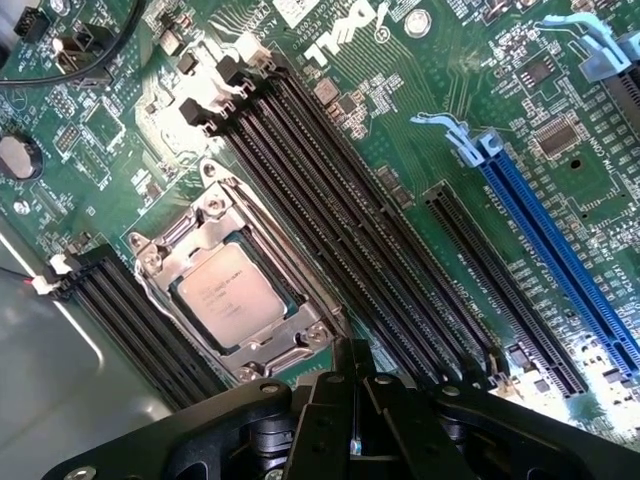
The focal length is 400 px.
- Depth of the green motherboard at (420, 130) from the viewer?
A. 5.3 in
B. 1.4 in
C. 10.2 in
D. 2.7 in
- A
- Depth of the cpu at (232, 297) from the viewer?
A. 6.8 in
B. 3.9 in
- A
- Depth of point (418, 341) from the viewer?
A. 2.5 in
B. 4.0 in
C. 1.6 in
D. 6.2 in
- D
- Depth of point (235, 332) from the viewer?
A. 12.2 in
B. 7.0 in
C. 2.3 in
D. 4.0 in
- B
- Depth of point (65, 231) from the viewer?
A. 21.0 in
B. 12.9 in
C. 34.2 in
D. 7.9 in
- D
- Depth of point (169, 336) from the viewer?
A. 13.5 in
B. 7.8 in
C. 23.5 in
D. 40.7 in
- B
